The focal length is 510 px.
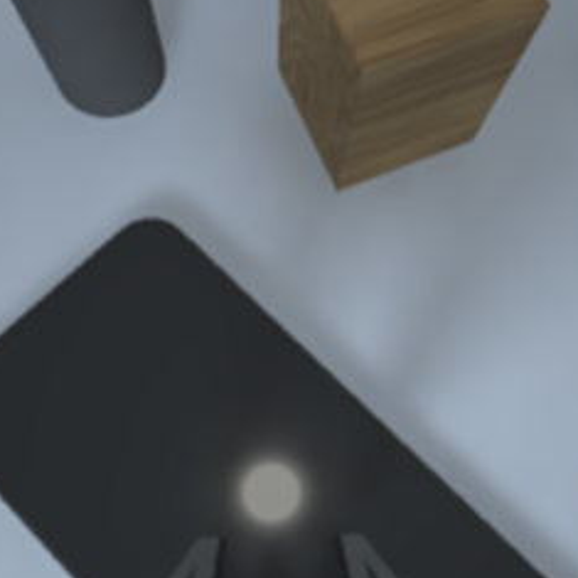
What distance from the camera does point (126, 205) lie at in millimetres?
141

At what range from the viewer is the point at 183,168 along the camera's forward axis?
14.5cm

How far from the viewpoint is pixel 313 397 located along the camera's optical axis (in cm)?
11.4

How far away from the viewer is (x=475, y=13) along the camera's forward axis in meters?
0.113

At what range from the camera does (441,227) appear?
0.463ft

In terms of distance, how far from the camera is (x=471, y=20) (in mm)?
112

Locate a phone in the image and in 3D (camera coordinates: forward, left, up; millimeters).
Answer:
(276,468), at (107, 3, -41)

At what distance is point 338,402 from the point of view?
0.114 meters

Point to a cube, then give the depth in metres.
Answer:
[399, 18], 0.112 metres

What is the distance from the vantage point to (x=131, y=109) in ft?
0.491

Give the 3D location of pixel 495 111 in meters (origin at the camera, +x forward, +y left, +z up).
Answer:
(0.155, -0.056, 0.045)
